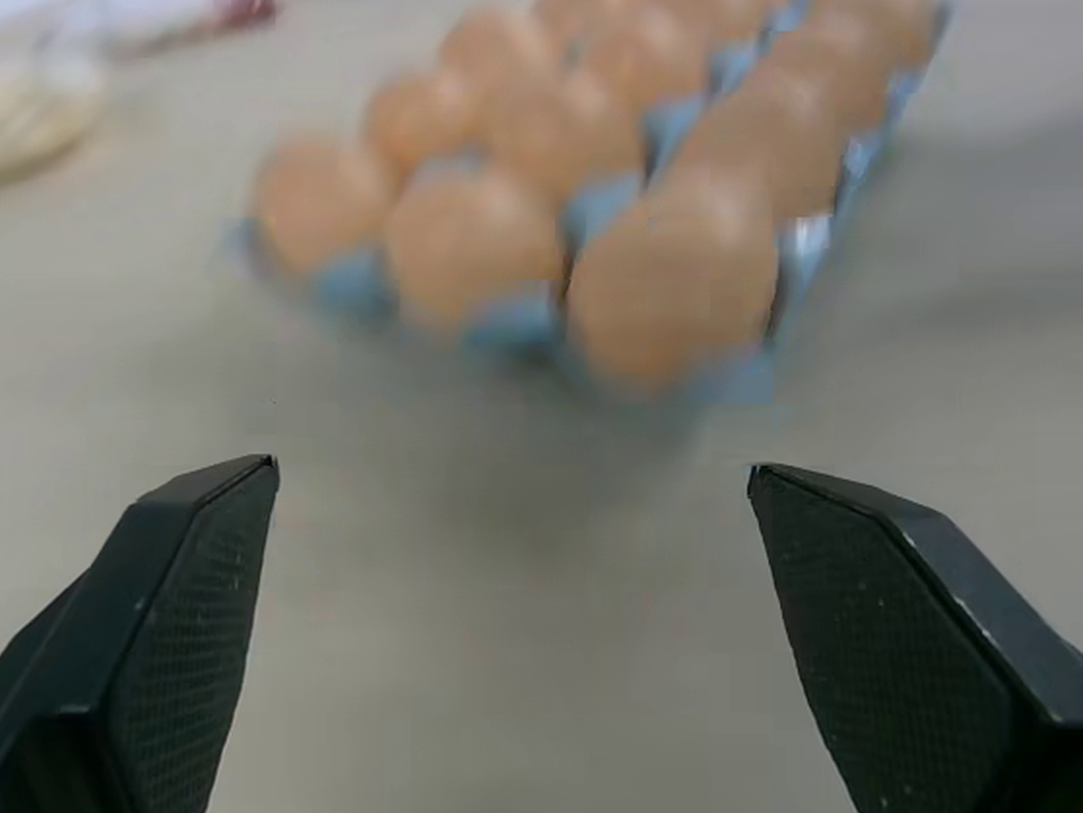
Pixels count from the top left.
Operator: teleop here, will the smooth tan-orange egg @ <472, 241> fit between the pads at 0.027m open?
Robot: No
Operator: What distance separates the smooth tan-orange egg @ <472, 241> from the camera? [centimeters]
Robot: 15.7cm
